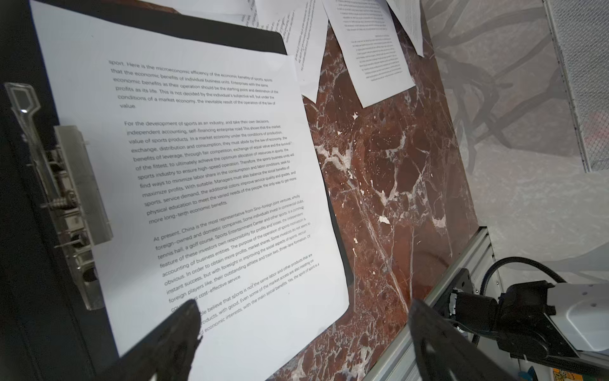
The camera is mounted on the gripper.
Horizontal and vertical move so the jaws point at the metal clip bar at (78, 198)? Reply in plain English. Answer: Needs 14.2 cm to the left and 2.2 cm up to point at the metal clip bar at (78, 198).
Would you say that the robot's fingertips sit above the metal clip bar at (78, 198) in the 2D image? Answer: No.
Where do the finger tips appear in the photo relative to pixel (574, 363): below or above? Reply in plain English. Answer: In the photo, the finger tips are above pixel (574, 363).
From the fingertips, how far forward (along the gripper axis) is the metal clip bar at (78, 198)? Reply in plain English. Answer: Looks like 6.0 cm.
